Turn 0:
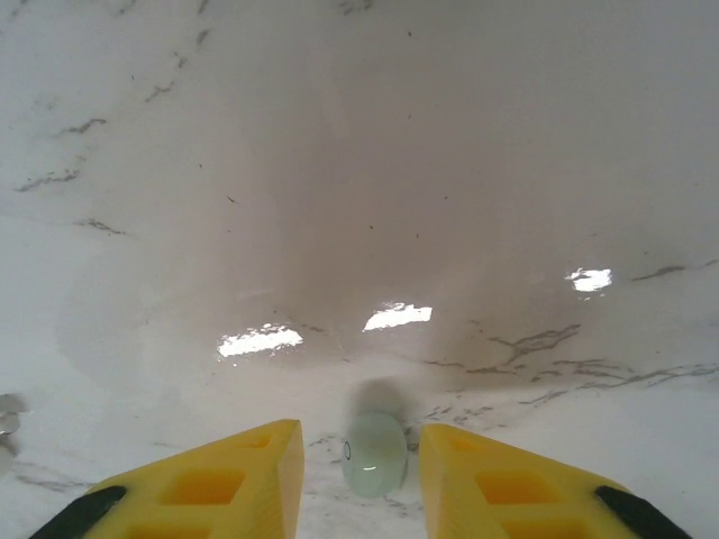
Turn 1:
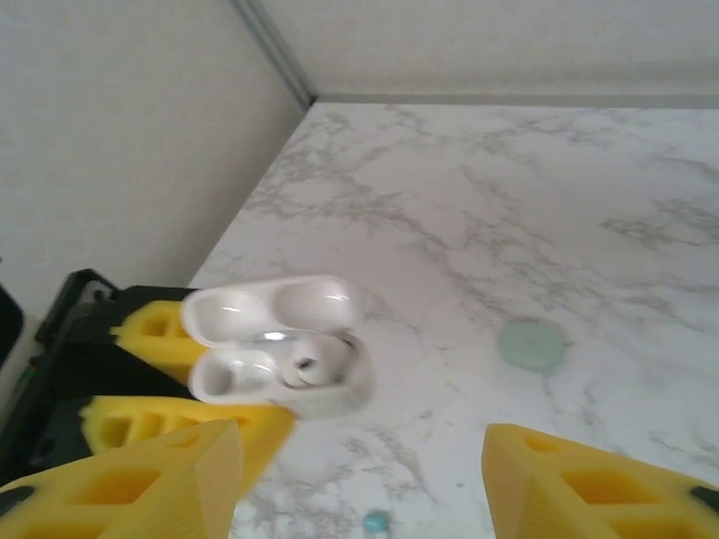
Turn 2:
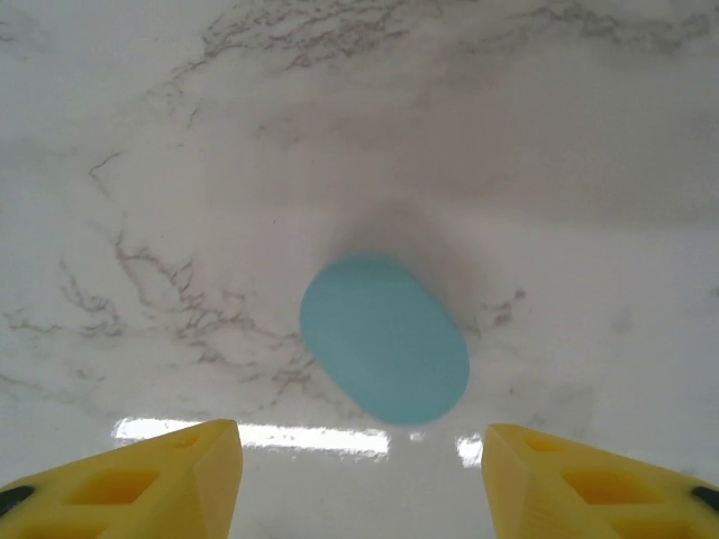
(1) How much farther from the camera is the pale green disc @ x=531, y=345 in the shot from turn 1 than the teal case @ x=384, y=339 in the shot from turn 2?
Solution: 30.0 cm.
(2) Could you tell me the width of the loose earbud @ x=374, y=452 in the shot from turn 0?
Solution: 1.6 cm.
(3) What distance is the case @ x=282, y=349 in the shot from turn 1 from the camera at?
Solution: 14.5 cm.
